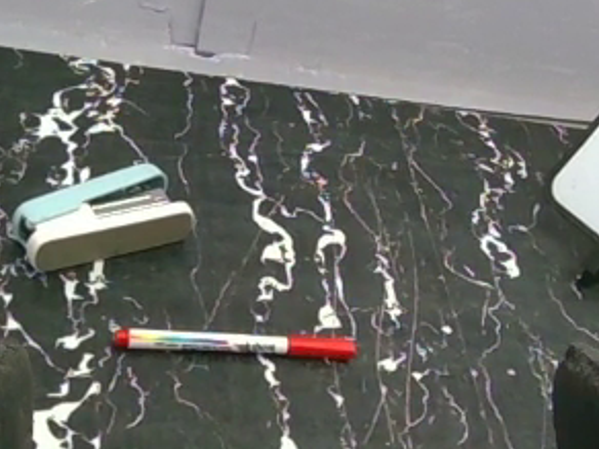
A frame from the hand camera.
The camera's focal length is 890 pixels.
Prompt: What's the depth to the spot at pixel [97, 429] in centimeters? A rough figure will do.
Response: 46 cm

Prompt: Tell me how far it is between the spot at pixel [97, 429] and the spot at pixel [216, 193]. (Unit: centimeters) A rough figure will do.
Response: 21 cm

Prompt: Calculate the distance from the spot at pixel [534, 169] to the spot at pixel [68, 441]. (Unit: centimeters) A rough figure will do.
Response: 45 cm

